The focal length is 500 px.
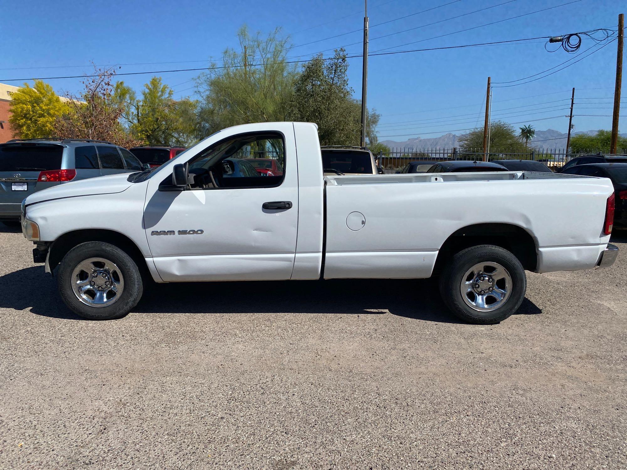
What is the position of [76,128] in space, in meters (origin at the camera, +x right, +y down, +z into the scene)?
(-11.07, -4.96, 23.47)

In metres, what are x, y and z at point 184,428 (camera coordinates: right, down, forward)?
(-0.83, 1.24, 3.23)

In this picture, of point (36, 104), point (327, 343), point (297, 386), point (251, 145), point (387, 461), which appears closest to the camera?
point (387, 461)

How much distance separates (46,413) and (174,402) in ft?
2.74

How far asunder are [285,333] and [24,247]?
622cm

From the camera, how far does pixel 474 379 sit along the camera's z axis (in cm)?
393

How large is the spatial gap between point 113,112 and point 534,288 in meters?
22.9

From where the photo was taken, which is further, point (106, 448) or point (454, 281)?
point (454, 281)

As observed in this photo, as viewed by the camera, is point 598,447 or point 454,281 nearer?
point 598,447

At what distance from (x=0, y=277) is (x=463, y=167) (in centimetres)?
790

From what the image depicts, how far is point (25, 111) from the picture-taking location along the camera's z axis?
5084 centimetres

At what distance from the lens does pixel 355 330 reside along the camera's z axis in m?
4.96

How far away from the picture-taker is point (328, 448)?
3.01 metres

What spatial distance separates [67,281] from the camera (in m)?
5.01

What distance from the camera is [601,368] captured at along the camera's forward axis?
4156mm

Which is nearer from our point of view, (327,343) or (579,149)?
(327,343)

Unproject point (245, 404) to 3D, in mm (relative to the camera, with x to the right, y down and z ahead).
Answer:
(-478, 1187, 3521)

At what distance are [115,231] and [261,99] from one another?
2955cm

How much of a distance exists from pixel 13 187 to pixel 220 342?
22.9ft

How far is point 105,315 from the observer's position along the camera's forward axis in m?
5.11

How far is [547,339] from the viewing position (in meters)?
4.79

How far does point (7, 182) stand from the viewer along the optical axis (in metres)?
9.41

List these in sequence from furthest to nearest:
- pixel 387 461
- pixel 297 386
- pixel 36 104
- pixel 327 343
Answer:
pixel 36 104 > pixel 327 343 > pixel 297 386 > pixel 387 461
